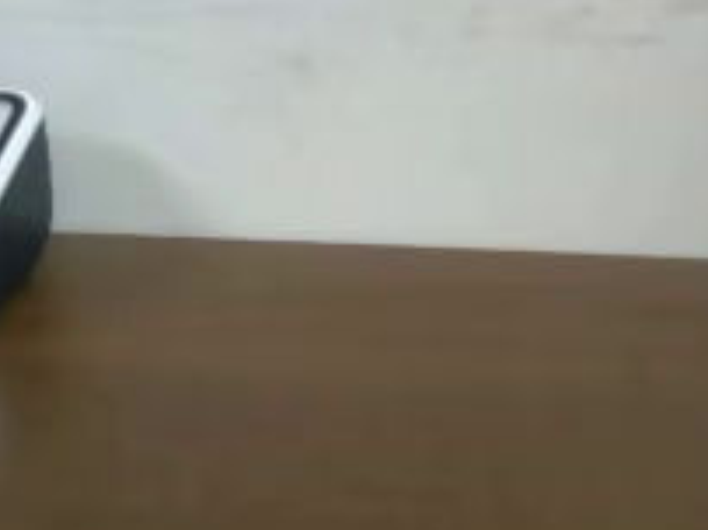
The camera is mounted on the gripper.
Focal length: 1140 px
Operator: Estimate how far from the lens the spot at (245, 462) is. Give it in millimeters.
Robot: 437 millimeters.
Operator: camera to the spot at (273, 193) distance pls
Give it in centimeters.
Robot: 63.3 centimeters.
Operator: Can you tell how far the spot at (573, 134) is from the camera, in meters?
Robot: 0.610 meters.
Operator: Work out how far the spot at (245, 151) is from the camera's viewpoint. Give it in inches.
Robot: 24.6 inches.
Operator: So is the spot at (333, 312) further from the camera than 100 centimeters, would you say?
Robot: No.
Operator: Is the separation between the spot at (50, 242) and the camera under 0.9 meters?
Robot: Yes.
